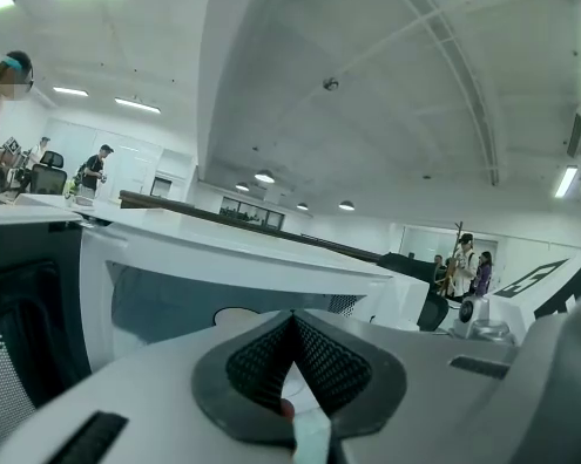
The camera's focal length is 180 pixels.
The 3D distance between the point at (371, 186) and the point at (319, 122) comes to 2.50m.
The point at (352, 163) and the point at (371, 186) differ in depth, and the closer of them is the point at (352, 163).
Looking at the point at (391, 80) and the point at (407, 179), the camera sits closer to the point at (391, 80).
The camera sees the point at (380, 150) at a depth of 3.19m.
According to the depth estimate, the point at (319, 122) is 2.80m from the camera.
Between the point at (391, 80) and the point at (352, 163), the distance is 2.24m.
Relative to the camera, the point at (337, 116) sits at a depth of 2.58m.
